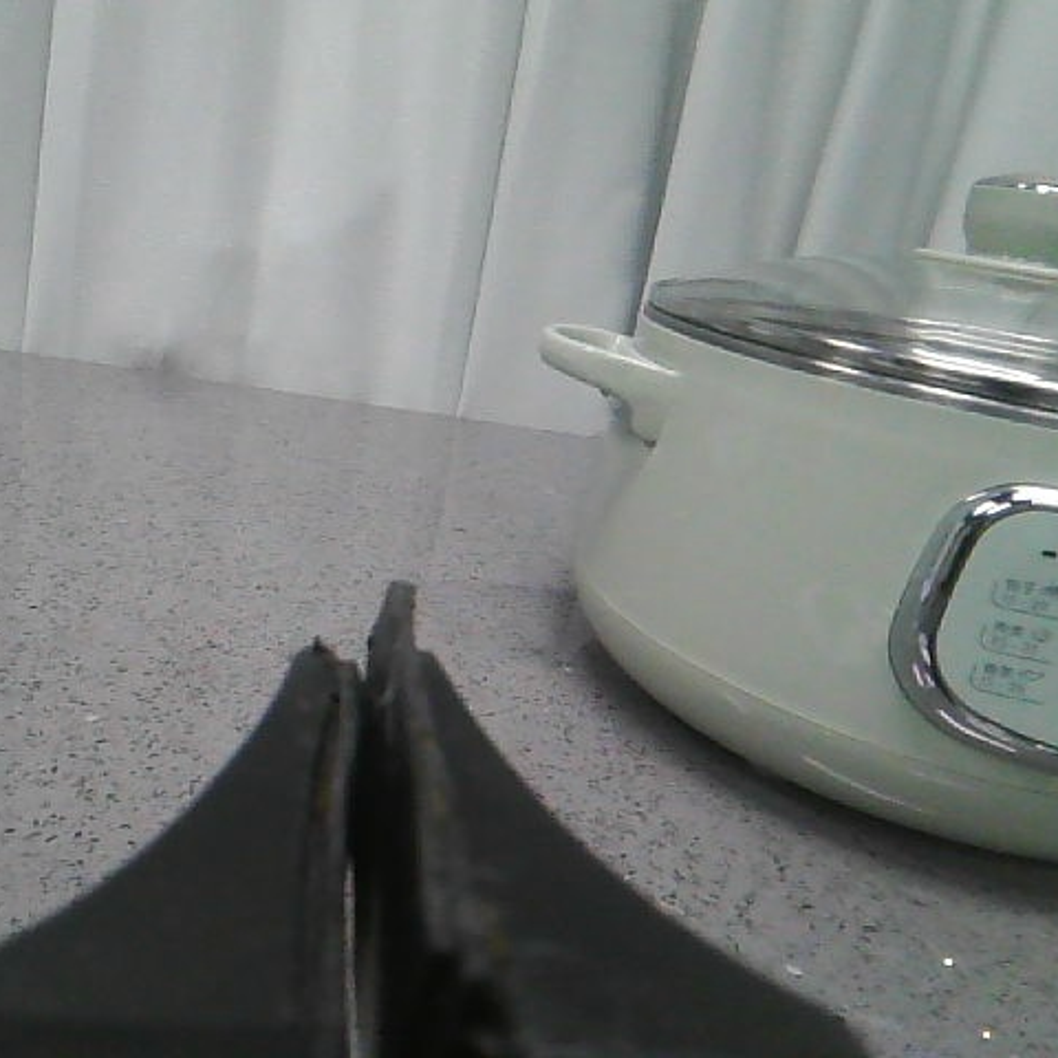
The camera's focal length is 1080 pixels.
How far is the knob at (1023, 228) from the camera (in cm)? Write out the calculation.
Real size: about 2.6 cm
Edges: (1018, 258), (1032, 178)
Size in the image = sqrt((1032 - 1018)^2 + (258 - 178)^2) = 81 px
Distance = focal length * real size / size in the image = 1080 * 2.6 / 81 = 34.7 cm
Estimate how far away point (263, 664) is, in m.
0.37
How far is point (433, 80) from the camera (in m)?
0.73
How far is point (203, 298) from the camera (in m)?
0.78
